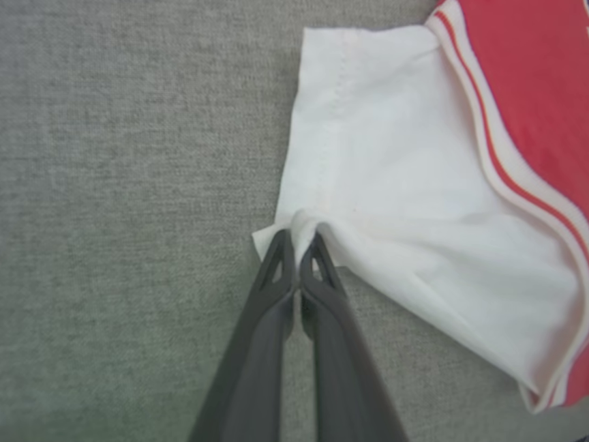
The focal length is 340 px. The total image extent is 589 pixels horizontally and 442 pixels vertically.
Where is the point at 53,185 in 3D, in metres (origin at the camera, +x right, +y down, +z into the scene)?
(-0.065, -0.010, 0.087)

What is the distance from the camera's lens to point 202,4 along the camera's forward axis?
100 millimetres

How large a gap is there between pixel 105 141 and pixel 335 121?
0.225 feet

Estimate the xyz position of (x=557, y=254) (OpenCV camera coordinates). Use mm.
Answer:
(99, 12, 126)

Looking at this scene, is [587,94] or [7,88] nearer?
[7,88]

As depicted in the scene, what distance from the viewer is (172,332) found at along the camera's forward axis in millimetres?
96

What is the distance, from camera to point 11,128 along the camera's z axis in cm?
8.4

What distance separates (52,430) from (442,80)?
0.541ft

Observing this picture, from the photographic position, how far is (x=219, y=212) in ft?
0.328

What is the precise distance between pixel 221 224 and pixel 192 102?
3.7 cm

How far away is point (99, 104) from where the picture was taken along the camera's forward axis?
9.0 cm

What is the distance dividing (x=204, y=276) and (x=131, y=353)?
3.0 centimetres

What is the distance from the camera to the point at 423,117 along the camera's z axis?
11.7cm

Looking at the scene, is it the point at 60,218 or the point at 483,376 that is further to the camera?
the point at 483,376

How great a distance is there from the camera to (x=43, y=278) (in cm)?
8.6

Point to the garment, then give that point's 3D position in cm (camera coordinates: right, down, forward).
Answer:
[395,207], at (3.4, -0.5, 11.4)

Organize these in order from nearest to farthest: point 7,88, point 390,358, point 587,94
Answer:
point 7,88 < point 390,358 < point 587,94

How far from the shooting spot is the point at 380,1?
0.118 meters
